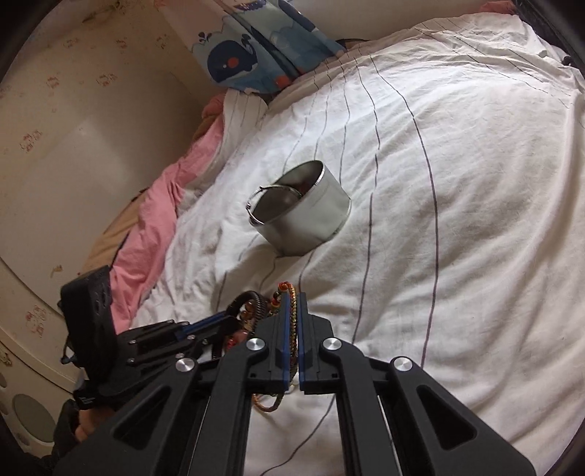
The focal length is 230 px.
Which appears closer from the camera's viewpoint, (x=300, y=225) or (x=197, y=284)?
(x=300, y=225)

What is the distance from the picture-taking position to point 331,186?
19.7 cm

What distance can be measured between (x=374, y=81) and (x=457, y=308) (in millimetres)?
542

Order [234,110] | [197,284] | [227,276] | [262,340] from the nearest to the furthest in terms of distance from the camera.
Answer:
[262,340] < [227,276] < [197,284] < [234,110]

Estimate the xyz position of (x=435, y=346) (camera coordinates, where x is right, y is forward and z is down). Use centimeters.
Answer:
(7.9, 9.8, 5.6)

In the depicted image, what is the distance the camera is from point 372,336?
130mm

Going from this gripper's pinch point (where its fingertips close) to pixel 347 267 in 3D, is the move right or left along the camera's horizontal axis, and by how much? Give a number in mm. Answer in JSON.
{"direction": "right", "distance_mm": 40}

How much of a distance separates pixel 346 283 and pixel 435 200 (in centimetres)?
9.1

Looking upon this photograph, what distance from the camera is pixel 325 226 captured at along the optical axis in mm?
200

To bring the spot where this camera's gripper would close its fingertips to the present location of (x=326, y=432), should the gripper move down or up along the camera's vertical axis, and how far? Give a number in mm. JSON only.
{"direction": "down", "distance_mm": 70}

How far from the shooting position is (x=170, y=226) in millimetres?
488

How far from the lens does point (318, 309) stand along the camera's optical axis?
6.63 inches

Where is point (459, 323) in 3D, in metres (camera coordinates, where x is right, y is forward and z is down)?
(0.092, 0.095, 0.043)

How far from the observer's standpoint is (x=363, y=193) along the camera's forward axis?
0.205 meters

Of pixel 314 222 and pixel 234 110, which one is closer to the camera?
pixel 314 222

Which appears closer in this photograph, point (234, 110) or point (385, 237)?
point (385, 237)

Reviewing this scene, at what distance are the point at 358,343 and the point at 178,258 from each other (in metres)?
0.393

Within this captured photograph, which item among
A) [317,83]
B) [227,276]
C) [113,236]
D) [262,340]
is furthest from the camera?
[317,83]

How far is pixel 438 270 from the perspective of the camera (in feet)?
0.400

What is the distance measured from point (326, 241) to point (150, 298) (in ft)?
1.340

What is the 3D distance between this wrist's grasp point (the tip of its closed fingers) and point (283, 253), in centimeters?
10.2

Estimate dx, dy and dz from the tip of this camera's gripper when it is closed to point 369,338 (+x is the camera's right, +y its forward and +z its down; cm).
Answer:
(4.8, 0.1, 2.3)

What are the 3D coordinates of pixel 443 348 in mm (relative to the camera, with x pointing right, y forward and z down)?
(81, 94, 56)

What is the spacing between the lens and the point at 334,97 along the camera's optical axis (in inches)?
19.08

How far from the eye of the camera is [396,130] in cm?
22.5

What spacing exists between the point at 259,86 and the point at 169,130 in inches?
21.17

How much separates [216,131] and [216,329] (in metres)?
0.698
